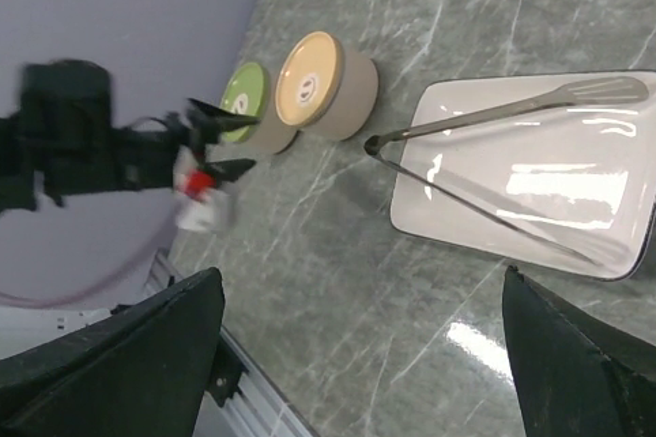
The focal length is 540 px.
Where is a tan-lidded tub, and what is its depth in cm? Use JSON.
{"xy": [328, 81], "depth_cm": 59.5}
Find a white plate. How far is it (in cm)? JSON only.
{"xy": [573, 176], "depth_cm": 41.7}
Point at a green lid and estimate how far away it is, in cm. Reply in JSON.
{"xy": [247, 94], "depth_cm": 73.0}
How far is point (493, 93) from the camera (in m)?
0.48
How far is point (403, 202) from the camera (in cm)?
52.9
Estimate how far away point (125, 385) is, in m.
0.09
